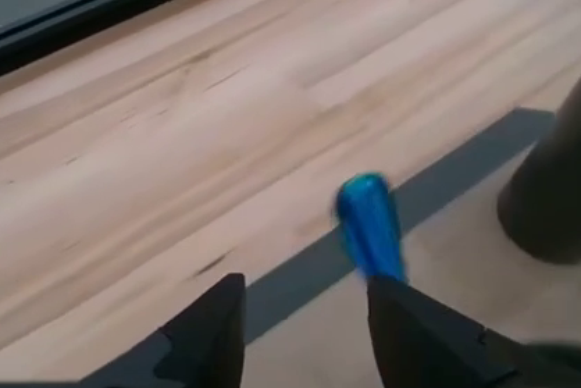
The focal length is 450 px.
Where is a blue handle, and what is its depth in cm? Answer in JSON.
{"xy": [378, 255], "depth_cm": 13.2}
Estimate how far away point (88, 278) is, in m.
0.238
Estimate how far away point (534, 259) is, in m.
0.249
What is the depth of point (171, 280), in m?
0.239
